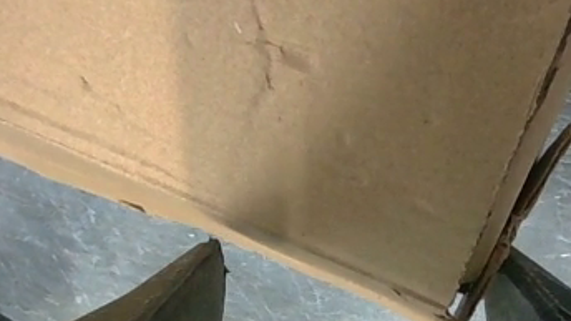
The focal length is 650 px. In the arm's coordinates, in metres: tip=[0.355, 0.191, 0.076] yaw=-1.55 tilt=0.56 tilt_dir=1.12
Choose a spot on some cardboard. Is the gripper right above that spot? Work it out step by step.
Cardboard: at (283, 17)
Going straight down, the gripper lands at: (350, 258)
Offset right in the picture: about -0.010 m
Offset up in the picture: about 0.059 m
Picture right, in the arm's axes = (cos(yaw), sin(yaw)) = (cos(-1.55), sin(-1.55)) = (0.021, -1.000)
Picture up, in the arm's axes = (-sin(yaw), cos(yaw)) = (1.000, 0.021)
Move = offset right * picture right + offset up * picture up = -0.010 * (0.021, -1.000) + 0.059 * (1.000, 0.021) = (0.059, 0.011) m
New position = tip + move = (0.355, 0.191) + (0.059, 0.011) = (0.414, 0.202) m
Distance to move = sqrt(0.059^2 + 0.011^2) = 0.060 m
Lined up (within 0.02 m)? 0.060 >= 0.02, so no
